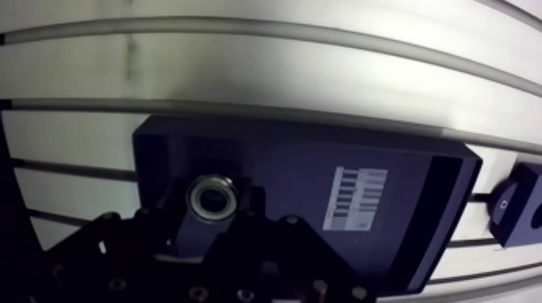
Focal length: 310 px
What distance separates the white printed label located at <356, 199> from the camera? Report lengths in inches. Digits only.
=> 7.9
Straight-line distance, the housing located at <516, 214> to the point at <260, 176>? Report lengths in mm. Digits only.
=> 221
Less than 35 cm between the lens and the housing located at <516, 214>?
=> yes
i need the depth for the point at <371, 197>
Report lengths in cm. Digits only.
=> 19.9
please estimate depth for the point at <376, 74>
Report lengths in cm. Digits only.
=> 17.0
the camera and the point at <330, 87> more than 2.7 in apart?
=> yes
